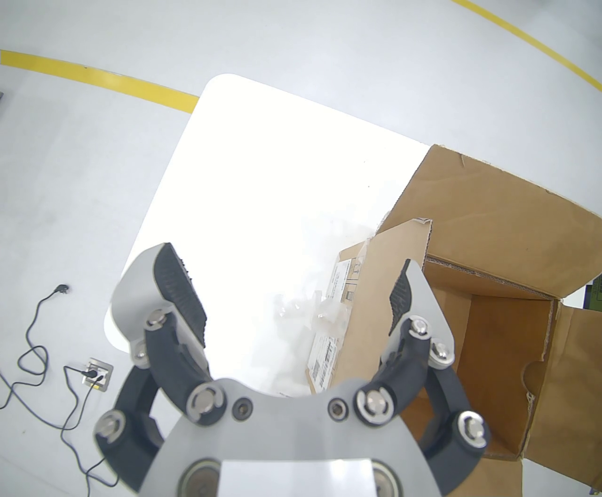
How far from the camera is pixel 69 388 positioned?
0.908 m

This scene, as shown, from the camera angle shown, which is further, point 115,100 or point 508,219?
point 115,100

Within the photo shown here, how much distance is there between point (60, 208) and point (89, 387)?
2.733 feet

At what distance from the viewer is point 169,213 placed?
42.3 centimetres

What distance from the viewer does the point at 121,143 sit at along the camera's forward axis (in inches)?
42.32

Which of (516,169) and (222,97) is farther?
(516,169)

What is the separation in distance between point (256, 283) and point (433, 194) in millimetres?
314

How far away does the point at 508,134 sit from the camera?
128.8 cm

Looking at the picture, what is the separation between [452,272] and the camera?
1.058 ft

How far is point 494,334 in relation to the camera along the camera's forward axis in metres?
0.379

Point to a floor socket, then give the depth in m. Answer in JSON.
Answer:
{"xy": [95, 374], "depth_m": 0.930}

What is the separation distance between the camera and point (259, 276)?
427mm

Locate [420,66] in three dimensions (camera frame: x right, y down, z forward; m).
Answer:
(0.791, -1.145, 1.307)

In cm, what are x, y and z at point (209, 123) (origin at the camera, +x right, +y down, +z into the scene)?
(-17.0, -26.1, 44.9)

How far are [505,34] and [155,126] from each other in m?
2.543

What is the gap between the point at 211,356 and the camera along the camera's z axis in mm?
400

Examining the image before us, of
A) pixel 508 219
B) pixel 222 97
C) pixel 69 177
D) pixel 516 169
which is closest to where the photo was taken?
pixel 508 219
